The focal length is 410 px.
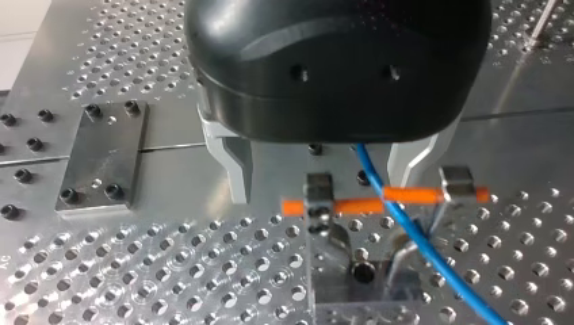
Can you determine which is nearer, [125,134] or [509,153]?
[509,153]

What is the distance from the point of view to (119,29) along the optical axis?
0.398 metres

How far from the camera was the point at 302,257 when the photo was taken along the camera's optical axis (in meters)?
0.251

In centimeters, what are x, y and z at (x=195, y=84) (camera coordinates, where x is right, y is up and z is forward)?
(-8.1, 7.6, 34.7)

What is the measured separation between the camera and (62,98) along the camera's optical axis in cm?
34.7

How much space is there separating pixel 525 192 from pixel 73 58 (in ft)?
1.265

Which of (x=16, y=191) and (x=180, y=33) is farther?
(x=180, y=33)

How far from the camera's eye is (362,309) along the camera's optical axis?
114mm

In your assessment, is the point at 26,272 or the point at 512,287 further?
the point at 26,272

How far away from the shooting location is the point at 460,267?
0.241 metres

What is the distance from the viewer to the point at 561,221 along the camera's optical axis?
254 millimetres

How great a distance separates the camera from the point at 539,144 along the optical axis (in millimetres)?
289

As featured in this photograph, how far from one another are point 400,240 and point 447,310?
0.152m

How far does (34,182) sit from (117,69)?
0.412 ft

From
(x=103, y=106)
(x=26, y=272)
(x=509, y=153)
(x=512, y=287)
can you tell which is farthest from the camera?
(x=103, y=106)

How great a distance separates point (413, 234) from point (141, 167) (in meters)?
0.247

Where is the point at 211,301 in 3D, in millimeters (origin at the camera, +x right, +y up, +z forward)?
(-46, -73, 239)

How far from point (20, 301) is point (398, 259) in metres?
0.243

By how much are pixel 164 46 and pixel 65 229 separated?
0.623ft

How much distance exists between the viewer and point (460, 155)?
288 millimetres

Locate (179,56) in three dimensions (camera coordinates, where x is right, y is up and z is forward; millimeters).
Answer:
(-101, 107, 369)

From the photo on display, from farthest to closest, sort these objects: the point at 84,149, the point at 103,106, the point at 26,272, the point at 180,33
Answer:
1. the point at 180,33
2. the point at 103,106
3. the point at 84,149
4. the point at 26,272

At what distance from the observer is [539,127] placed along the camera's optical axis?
0.298 metres
